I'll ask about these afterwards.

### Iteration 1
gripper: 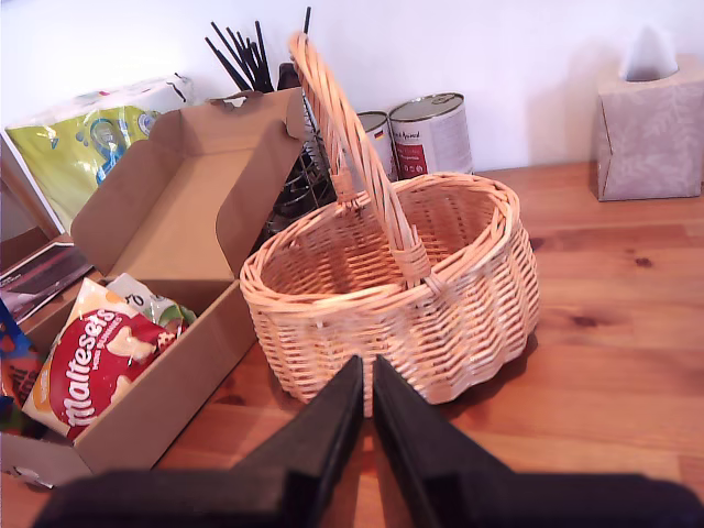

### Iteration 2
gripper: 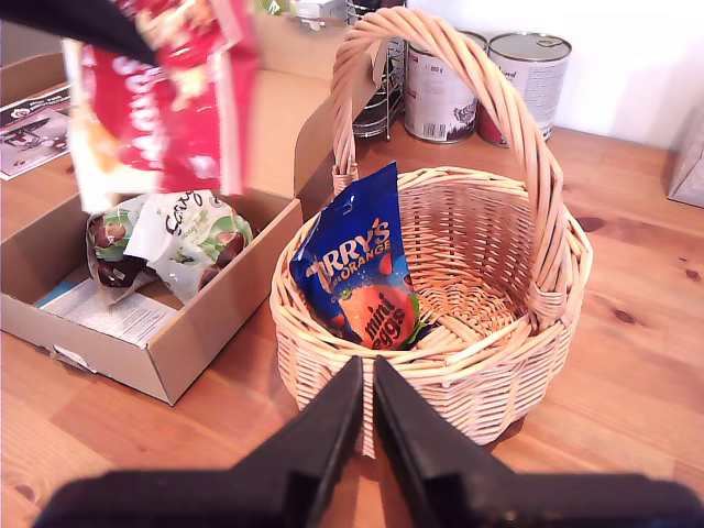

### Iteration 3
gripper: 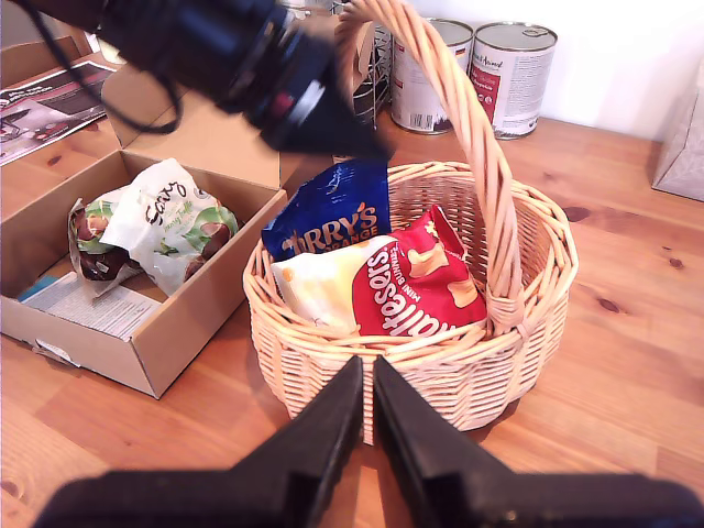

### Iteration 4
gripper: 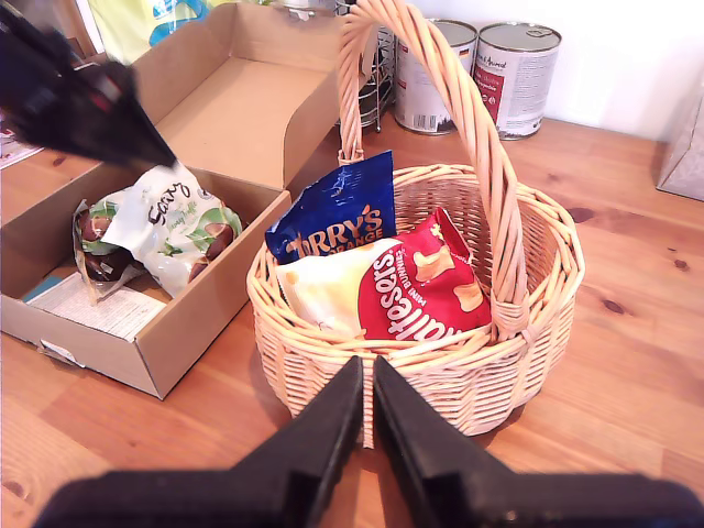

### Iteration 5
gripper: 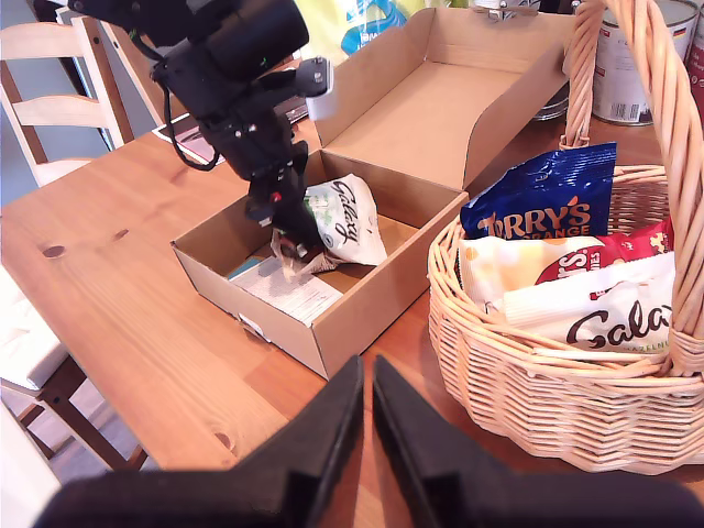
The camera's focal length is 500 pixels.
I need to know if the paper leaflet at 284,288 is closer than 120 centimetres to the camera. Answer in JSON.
{"value": true}
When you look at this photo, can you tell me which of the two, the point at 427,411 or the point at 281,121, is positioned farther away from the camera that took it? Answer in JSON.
{"value": "point at 281,121"}
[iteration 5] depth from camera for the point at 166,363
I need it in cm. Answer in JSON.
{"value_cm": 43.9}
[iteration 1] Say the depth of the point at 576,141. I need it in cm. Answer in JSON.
{"value_cm": 65.9}
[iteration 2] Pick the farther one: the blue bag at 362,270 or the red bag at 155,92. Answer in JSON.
{"value": "blue bag"}
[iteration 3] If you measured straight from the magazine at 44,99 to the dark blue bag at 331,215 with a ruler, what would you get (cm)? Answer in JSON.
{"value_cm": 66.5}
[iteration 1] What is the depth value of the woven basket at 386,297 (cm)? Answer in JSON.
{"value_cm": 29.7}
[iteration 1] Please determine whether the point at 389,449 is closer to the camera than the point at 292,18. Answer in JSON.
{"value": true}
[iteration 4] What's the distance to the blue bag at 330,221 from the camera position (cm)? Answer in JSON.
{"value_cm": 32.4}
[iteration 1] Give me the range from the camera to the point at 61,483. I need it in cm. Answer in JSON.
{"value_cm": 36.8}
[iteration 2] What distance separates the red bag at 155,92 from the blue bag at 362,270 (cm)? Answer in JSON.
{"value_cm": 16.8}
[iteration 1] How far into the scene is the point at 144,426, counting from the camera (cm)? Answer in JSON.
{"value_cm": 36.1}
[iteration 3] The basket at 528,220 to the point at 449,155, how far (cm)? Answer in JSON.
{"value_cm": 30.5}
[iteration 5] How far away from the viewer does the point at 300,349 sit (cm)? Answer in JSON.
{"value_cm": 39.1}
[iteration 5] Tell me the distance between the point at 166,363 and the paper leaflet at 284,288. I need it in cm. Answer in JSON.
{"value_cm": 12.4}
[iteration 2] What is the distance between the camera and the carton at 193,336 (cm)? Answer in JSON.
{"value_cm": 36.8}
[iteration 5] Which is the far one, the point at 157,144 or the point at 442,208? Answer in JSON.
{"value": "point at 157,144"}
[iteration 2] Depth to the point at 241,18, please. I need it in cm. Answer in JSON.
{"value_cm": 25.0}
